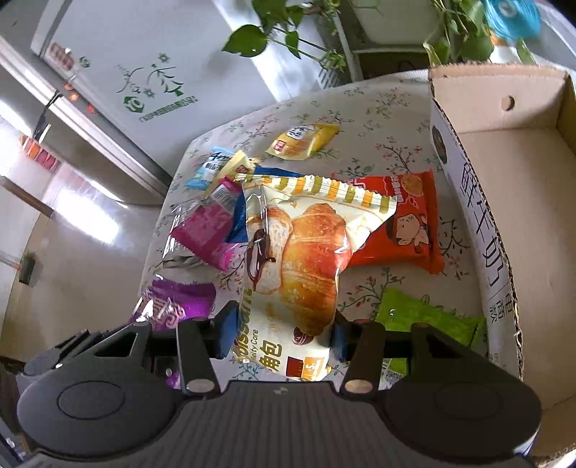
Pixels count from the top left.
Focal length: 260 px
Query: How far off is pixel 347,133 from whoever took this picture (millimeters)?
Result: 298 millimeters
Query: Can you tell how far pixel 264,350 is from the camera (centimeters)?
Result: 11.6 centimeters
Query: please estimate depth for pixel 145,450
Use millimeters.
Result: 33 millimeters
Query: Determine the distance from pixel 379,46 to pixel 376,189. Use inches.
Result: 19.5 inches
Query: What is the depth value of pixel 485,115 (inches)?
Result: 7.2 inches
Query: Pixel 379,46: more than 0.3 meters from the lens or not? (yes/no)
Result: yes
